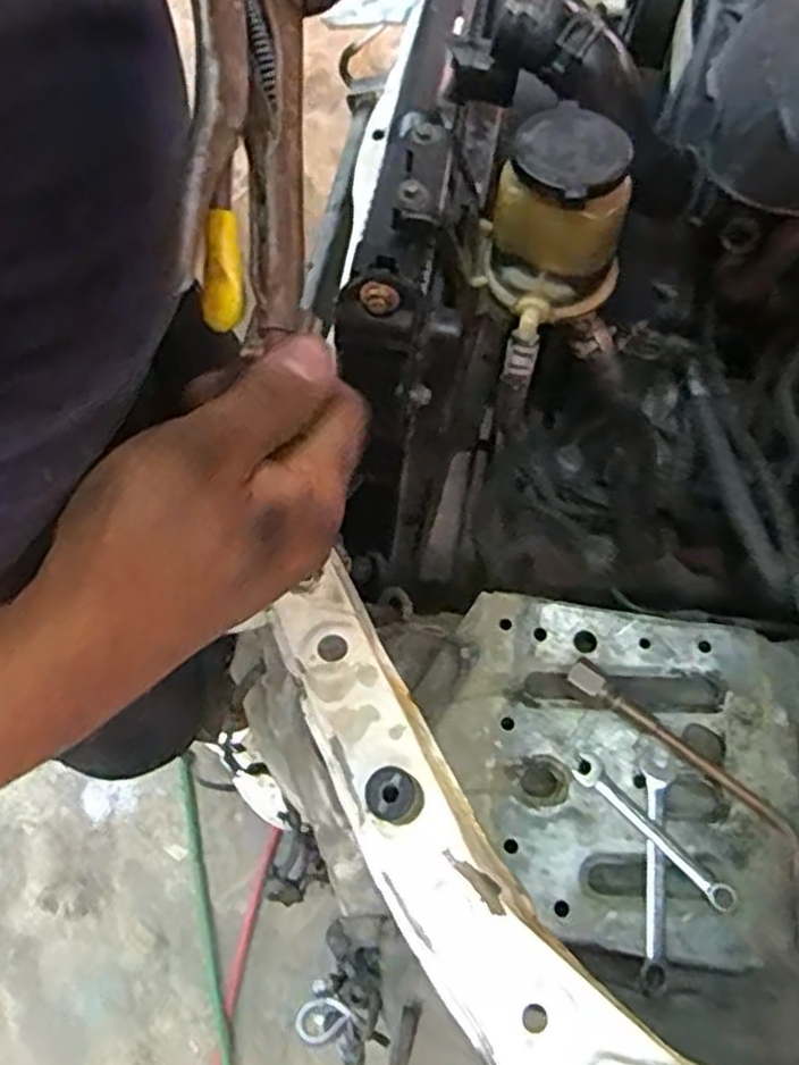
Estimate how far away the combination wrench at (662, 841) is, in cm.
53.7
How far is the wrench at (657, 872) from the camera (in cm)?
53.0
